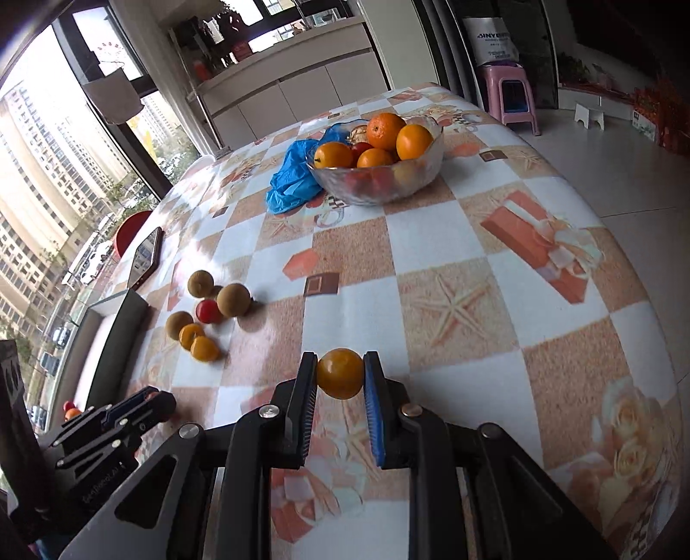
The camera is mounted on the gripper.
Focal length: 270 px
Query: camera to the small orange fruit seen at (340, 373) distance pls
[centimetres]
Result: Its depth is about 10.8cm.
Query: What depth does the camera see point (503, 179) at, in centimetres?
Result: Its depth is about 17.8cm.
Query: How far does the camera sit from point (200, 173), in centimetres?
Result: The camera is 57.4cm from point (200, 173).
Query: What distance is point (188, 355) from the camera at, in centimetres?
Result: About 19.6cm from the camera.
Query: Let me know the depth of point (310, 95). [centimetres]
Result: Roughly 120.0cm.
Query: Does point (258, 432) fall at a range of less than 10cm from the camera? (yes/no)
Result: yes
